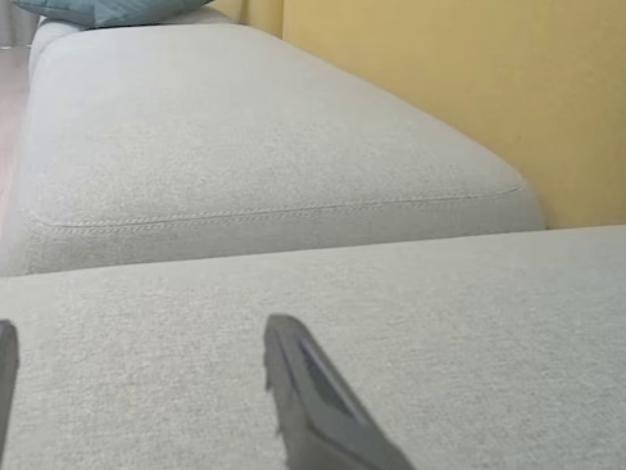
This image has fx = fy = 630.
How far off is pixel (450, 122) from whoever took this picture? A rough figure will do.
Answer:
approx. 37 inches
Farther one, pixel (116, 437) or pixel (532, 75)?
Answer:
pixel (532, 75)
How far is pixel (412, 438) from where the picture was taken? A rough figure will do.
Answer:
approx. 11 inches
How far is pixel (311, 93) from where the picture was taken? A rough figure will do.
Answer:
approx. 35 inches
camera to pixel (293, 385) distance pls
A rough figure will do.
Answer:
approx. 4 inches
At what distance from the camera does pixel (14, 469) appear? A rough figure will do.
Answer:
approx. 9 inches
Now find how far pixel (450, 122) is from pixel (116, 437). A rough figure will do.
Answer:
approx. 30 inches
